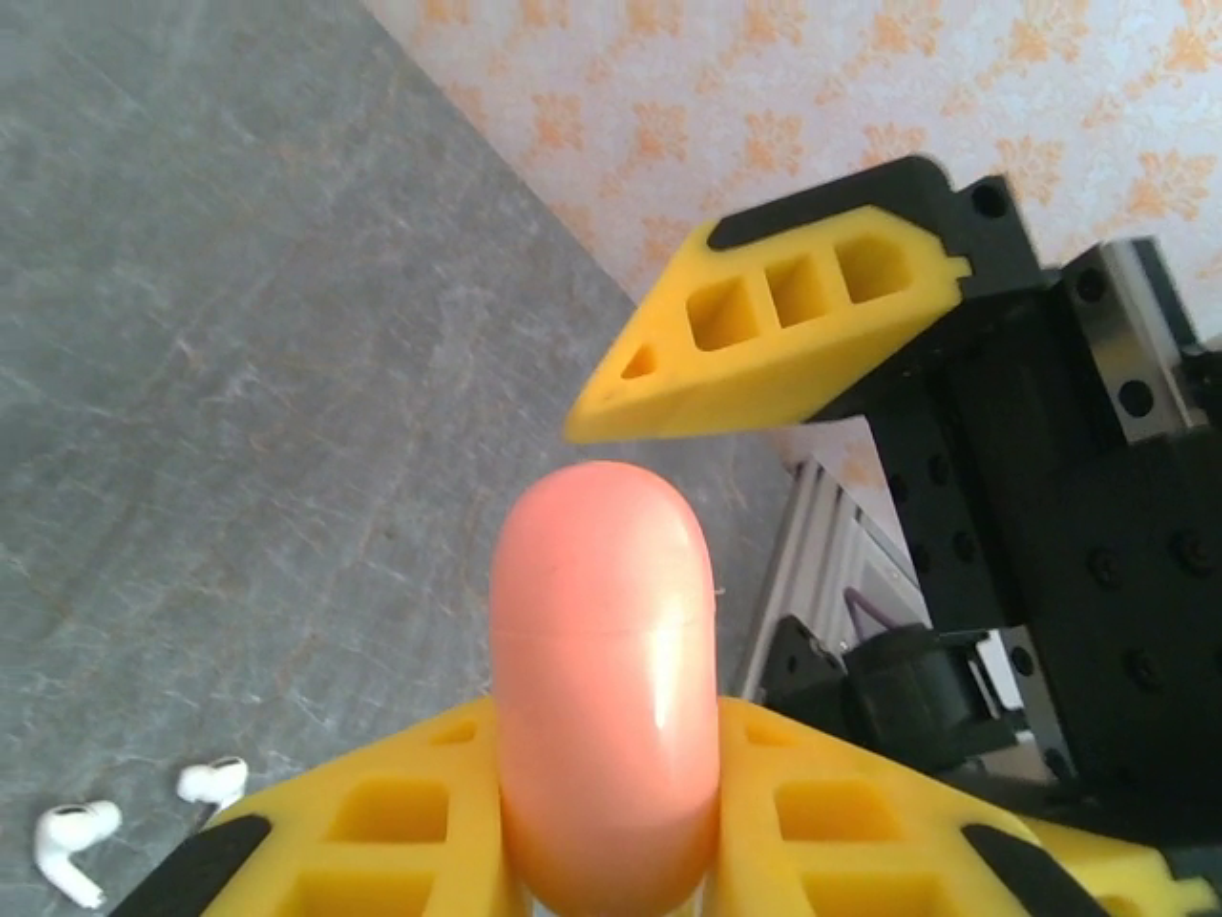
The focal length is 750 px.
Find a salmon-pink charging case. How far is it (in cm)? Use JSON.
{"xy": [600, 639], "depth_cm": 6.1}
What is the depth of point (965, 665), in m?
0.396
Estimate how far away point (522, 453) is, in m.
0.470
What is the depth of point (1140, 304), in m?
0.119
